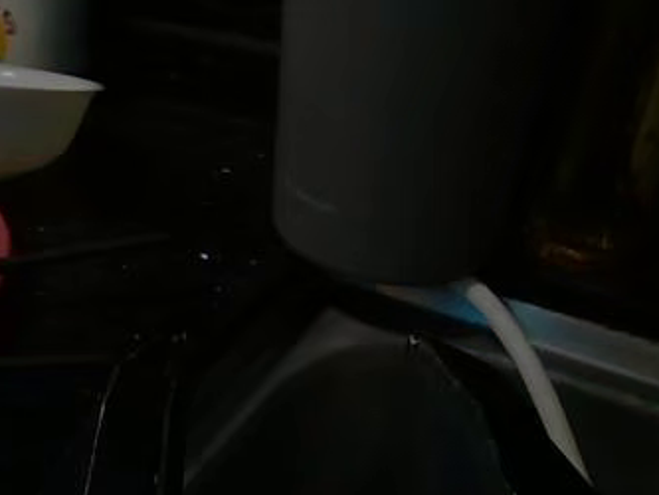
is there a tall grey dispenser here yes
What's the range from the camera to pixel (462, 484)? roughly 3.5in
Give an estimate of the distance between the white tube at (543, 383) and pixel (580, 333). roughly 1.2in
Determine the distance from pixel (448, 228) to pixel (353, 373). roughly 3.1in
